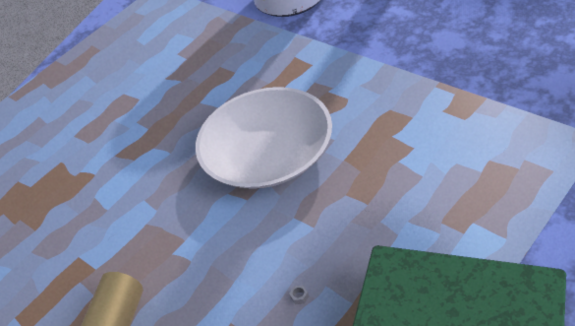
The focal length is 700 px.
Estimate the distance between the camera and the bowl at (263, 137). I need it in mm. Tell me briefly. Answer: About 508 mm.
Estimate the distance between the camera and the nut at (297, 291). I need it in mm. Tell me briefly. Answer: About 416 mm.
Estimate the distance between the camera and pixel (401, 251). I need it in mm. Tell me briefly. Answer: About 381 mm.
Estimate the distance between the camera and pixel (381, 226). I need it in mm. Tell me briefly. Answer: About 439 mm.
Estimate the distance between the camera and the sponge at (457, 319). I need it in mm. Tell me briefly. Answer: About 348 mm.
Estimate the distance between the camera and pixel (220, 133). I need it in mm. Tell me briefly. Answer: About 508 mm.
